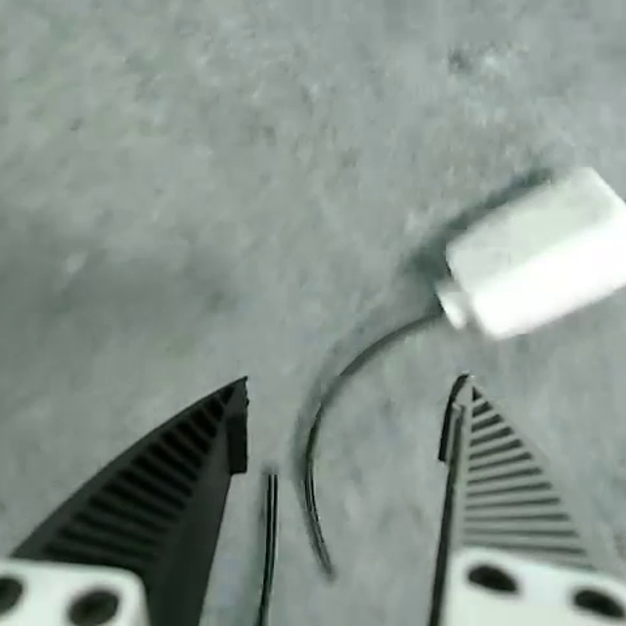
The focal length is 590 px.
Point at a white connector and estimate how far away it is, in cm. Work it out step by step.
Position in the image: (547, 254)
Edge pixels: (510, 204), (565, 313)
Size in pixels = sqrt((565 - 510)^2 + (313 - 204)^2) = 122 px
Physical size: about 3.8 cm
Distance = focal length * physical size / size in pixels = 590 * 3.8 / 122 = 18.4 cm
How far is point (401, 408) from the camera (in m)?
0.205
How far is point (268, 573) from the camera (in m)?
0.228
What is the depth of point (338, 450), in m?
0.213
